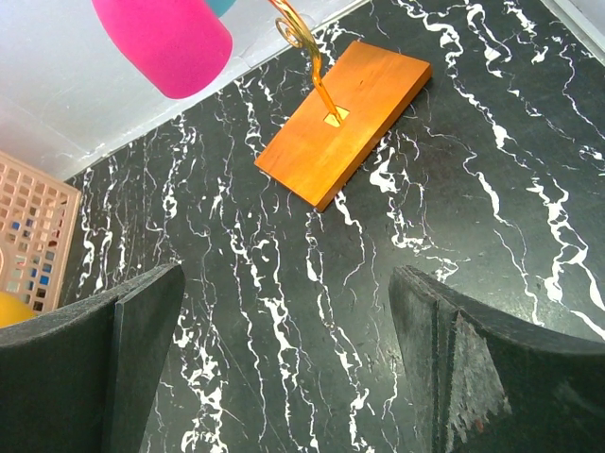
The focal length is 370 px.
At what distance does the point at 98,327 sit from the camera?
0.287ft

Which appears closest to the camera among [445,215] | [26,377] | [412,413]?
[26,377]

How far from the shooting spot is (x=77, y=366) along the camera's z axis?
0.258ft

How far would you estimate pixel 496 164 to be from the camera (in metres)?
0.368

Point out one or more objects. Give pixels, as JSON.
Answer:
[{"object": "wine glass rack", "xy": [342, 122]}]

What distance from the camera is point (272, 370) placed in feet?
1.271

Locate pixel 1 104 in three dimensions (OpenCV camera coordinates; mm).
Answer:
(-485, -202, 590)

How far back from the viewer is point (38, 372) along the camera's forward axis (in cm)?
6.7

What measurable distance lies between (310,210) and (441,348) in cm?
34.9

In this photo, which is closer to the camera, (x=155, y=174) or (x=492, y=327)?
(x=492, y=327)

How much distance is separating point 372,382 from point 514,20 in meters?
0.428

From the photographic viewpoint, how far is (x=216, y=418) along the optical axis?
39.5cm

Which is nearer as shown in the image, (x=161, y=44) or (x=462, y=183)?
(x=161, y=44)

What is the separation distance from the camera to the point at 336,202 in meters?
0.432

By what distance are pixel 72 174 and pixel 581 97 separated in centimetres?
79.6

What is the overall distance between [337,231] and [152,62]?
0.794ft

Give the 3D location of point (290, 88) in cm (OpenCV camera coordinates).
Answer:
(-1.8, -20.6, 53.7)

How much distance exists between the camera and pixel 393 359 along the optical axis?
342 mm
